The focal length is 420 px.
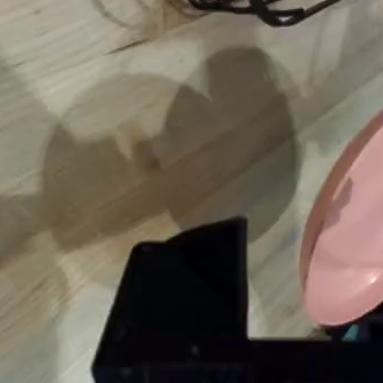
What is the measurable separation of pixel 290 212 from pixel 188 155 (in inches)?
6.28

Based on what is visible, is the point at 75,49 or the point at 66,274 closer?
the point at 75,49

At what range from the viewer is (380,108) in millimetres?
523

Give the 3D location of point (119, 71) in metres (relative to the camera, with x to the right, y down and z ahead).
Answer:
(-0.048, -0.081, 0.291)

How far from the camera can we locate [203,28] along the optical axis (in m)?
0.325

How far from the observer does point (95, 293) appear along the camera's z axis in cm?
31.4

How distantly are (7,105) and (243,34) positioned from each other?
0.646ft

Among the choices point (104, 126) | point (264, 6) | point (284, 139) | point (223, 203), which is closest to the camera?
point (264, 6)

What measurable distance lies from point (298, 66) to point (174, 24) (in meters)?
0.152

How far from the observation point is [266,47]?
1.216ft

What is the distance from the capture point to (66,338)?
0.307 metres

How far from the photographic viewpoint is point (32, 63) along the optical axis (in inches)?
10.14

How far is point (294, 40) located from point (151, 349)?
0.351 m

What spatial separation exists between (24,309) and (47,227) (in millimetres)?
54

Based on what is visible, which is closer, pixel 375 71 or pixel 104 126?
pixel 104 126

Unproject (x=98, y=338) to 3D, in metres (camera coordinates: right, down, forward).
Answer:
(-0.068, 0.110, 0.323)

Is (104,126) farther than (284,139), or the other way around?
(284,139)

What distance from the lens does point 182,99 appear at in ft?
1.070

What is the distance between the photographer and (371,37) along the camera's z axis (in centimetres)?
47.7

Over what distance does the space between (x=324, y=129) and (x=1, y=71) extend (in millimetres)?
327

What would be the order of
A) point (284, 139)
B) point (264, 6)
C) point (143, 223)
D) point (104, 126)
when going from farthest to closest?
point (284, 139), point (143, 223), point (104, 126), point (264, 6)

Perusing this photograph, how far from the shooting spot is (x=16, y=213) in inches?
10.59

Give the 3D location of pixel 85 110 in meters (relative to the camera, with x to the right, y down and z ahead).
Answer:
(-0.068, -0.053, 0.282)
